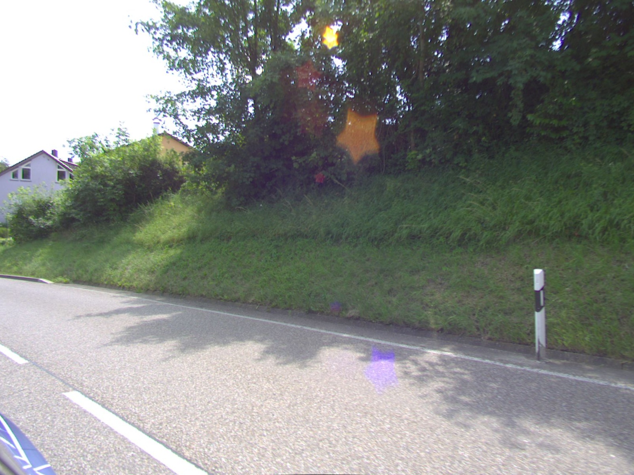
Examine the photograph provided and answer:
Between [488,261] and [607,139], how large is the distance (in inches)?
161

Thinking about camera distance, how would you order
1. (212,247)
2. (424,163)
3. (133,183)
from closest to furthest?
1. (424,163)
2. (212,247)
3. (133,183)

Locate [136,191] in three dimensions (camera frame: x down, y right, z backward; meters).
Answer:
(-2.08, -8.32, -18.44)

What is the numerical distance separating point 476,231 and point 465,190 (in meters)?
1.63

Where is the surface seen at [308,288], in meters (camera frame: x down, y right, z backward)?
(1.06, -0.18, -8.44)

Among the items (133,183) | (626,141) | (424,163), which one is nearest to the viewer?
(626,141)

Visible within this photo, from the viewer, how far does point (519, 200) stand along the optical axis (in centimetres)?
757

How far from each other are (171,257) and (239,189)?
10.2 feet

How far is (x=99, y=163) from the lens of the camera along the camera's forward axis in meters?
18.5

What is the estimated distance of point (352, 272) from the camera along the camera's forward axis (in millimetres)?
8255

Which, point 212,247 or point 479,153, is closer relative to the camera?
point 479,153

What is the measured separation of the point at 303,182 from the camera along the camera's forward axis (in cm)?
1325

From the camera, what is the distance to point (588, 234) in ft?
20.7

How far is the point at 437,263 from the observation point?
23.9ft

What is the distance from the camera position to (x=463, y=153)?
32.4 feet

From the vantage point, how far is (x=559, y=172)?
7.57 metres

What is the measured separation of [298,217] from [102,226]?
39.0ft

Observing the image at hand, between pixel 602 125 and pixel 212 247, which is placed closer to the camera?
pixel 602 125

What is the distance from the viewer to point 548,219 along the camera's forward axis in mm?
6715

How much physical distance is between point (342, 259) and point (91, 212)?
15.1 m

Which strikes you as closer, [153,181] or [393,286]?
[393,286]

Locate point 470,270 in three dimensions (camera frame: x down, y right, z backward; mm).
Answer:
(572, 2686, -6890)

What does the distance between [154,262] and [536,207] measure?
11048mm
